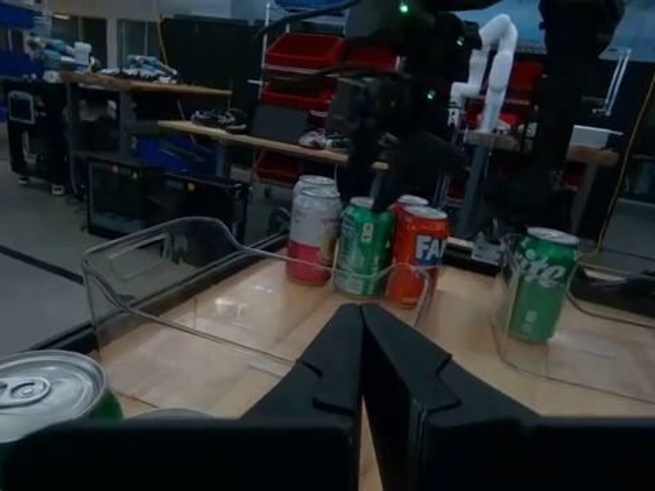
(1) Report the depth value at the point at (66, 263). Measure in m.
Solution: about 2.454 m
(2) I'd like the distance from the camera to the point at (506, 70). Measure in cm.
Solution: about 233.8 cm
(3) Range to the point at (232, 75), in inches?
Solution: about 151.9 in
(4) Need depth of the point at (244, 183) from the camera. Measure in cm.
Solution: about 271.0 cm
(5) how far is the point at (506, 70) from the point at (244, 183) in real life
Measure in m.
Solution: about 1.589 m
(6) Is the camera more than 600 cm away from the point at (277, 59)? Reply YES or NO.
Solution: NO
